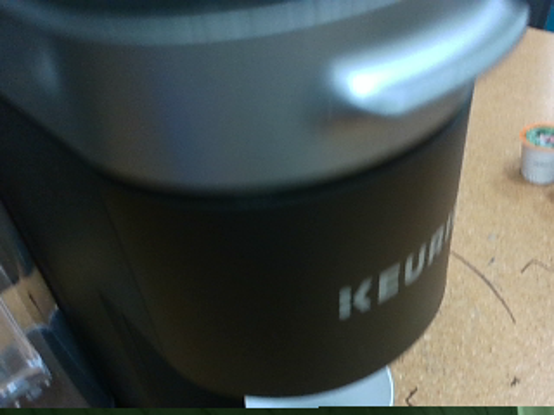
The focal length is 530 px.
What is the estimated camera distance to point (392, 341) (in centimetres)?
16.1

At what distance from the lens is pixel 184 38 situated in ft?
0.310

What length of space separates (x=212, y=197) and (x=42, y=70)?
1.87 inches

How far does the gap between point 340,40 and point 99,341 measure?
228 millimetres

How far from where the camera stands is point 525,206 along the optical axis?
0.511 meters

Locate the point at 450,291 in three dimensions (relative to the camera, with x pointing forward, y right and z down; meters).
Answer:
(0.440, 0.137, 0.070)

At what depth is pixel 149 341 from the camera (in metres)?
0.184

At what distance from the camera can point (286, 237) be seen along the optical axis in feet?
0.402

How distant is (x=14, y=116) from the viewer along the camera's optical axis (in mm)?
157

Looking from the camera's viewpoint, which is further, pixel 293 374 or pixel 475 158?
pixel 475 158

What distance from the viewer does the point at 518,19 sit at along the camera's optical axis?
4.45 inches

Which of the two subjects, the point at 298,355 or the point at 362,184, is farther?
the point at 298,355

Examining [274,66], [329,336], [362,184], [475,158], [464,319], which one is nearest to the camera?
[274,66]

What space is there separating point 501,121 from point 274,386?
555 millimetres

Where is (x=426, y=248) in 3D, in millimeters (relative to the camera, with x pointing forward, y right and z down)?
(148, 39, 11)

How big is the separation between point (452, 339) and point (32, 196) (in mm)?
320

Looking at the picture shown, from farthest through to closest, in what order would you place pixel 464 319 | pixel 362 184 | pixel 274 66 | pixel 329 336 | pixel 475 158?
pixel 475 158
pixel 464 319
pixel 329 336
pixel 362 184
pixel 274 66

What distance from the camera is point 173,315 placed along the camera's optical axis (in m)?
0.152

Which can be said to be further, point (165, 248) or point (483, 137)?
point (483, 137)

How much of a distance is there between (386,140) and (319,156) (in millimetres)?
15

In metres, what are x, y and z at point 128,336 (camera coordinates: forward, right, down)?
(0.213, -0.063, 0.052)

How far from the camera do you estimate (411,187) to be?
0.128m

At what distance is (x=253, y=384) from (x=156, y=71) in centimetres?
10.1
